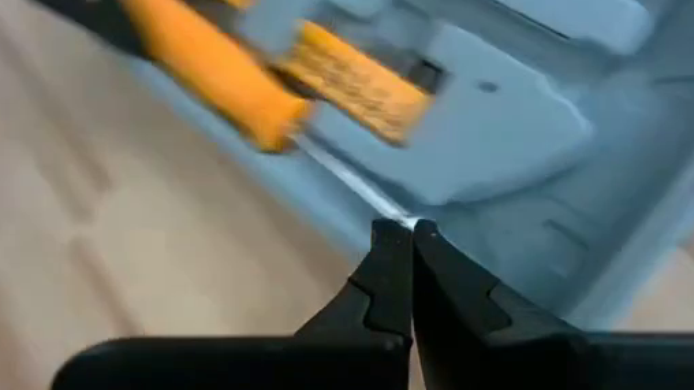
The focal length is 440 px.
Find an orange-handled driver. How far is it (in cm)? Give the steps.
Location: (208, 60)
Endpoints: (189, 86), (228, 37)
Span in the image = sqrt((228 - 189)**2 + (86 - 37)**2) = 63 px
Real span ~ 2.1 cm
Depth = focal length * real span / span in the image = 440 * 2.1 / 63 = 14.7 cm
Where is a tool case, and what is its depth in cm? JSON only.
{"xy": [603, 39], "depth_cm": 10.9}
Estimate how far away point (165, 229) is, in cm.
18.0
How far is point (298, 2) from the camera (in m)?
0.140
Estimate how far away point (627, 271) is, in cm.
10.0
